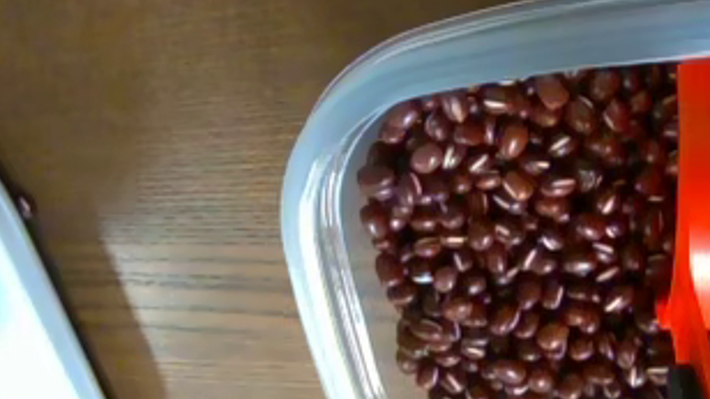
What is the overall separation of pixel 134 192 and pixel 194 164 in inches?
1.11

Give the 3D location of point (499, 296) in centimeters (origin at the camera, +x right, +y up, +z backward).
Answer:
(3.3, -2.2, -17.0)

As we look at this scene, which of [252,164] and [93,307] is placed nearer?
[252,164]

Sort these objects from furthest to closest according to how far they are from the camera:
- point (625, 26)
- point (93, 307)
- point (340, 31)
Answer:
point (93, 307)
point (340, 31)
point (625, 26)

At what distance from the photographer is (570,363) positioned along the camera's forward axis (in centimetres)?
17.2

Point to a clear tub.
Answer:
(328, 268)

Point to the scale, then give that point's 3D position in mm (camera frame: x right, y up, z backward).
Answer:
(17, 324), at (-118, -44, -275)

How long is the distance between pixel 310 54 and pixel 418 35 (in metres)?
0.089

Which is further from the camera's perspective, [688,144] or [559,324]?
[559,324]

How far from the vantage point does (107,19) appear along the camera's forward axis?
0.235 m

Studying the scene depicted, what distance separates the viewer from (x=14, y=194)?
11.06 inches

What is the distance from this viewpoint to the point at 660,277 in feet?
0.510

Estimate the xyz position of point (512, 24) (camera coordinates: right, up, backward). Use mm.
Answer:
(27, 29, -123)

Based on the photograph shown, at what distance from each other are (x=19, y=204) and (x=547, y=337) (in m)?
0.201

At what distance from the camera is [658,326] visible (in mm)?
157

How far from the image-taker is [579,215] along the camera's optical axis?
0.158 m

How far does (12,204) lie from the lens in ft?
0.922

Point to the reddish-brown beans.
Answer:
(499, 252)

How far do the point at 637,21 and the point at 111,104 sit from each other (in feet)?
0.598

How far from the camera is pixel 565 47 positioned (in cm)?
11.8
